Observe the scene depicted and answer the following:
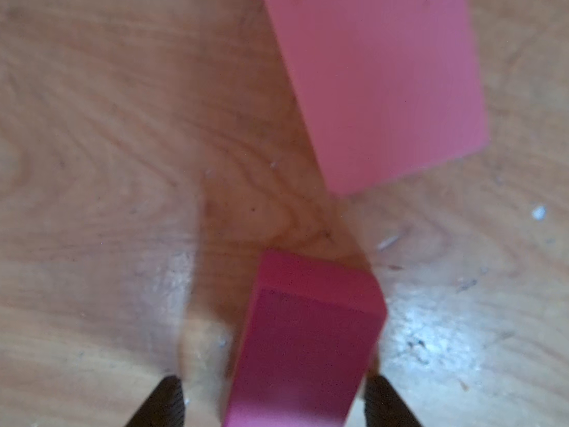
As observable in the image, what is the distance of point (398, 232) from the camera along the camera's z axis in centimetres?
8.2

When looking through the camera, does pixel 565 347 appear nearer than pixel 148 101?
No

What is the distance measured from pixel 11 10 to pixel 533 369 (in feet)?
0.477

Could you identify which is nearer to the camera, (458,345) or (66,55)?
(66,55)

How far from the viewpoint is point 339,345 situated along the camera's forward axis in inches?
2.89

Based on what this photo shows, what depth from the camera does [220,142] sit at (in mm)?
74

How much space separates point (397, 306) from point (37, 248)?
9.2 centimetres

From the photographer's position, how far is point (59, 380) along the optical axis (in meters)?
0.101

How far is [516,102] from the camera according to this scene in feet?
0.233

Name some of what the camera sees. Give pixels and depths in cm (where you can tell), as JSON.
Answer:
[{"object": "small magenta block", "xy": [290, 380], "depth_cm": 7.6}, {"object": "pale pink block", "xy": [360, 43]}]

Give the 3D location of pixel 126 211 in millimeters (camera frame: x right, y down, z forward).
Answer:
(-38, -1, 81)

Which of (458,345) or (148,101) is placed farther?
(458,345)

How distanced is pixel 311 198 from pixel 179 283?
39 millimetres

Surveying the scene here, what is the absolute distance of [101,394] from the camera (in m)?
0.102

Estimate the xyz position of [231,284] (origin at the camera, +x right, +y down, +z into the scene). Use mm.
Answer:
(-13, 16, 86)

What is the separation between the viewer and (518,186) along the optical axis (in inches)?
3.05

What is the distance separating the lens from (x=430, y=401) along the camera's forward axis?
0.329ft
